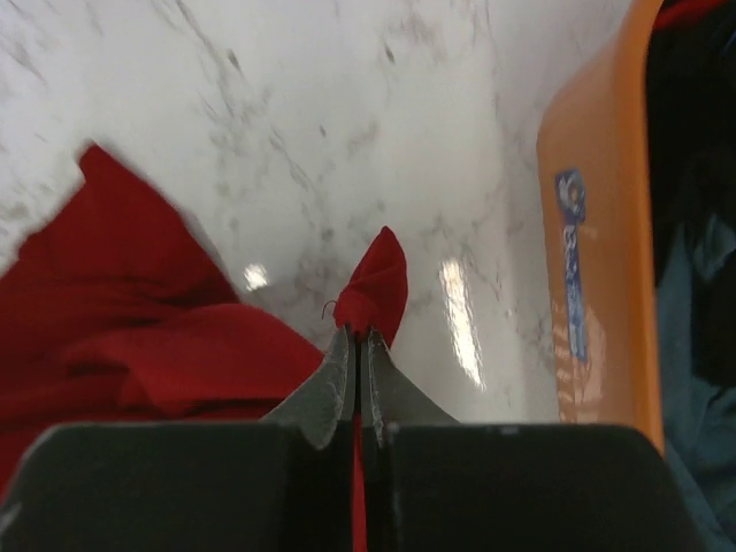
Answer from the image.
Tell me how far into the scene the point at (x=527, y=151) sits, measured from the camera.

It's 14.0 in away.

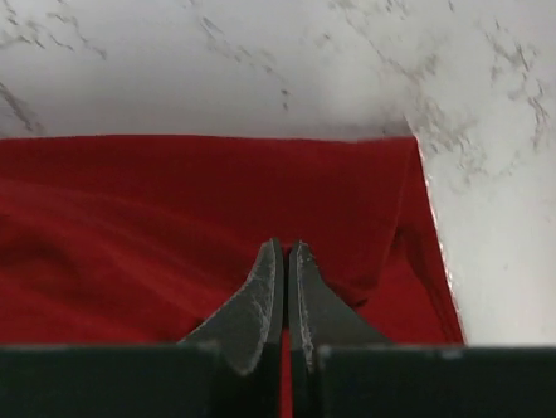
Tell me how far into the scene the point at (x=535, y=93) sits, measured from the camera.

It's 8.1 in away.

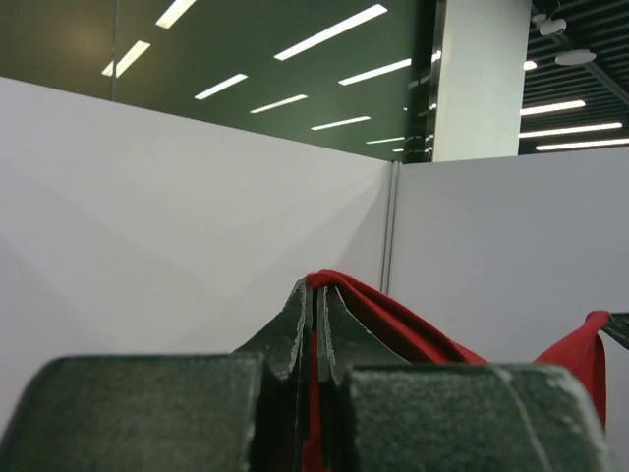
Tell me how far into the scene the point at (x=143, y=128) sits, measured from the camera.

It's 31.1 in away.

